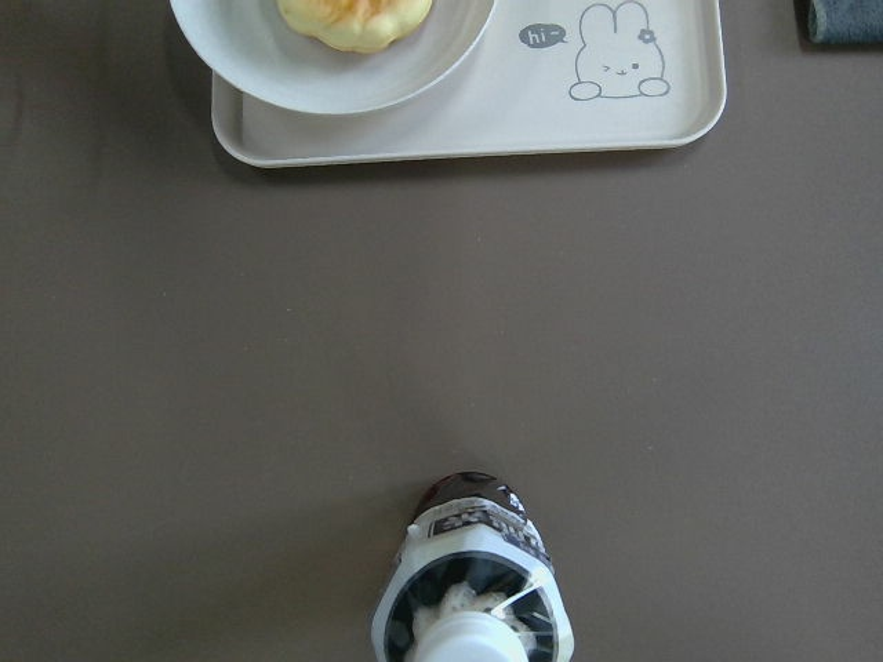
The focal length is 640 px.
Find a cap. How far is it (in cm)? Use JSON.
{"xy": [464, 635], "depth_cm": 16.7}
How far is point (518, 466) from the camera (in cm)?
36.6
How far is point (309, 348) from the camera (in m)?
0.38
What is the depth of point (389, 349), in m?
0.38
